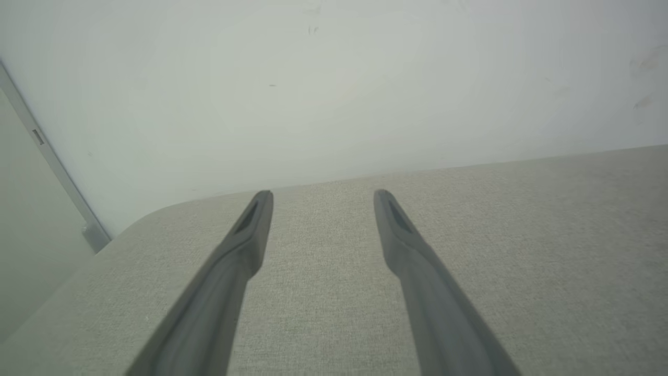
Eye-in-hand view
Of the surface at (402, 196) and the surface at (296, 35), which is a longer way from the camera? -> the surface at (296, 35)
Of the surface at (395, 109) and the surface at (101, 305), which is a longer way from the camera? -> the surface at (395, 109)
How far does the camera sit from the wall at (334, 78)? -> about 55.5 cm
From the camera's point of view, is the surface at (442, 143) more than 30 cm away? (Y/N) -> Y
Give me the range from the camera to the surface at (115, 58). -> about 54.1 cm
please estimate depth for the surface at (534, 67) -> about 53.9 cm
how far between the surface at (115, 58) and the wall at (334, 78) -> about 48.8 cm
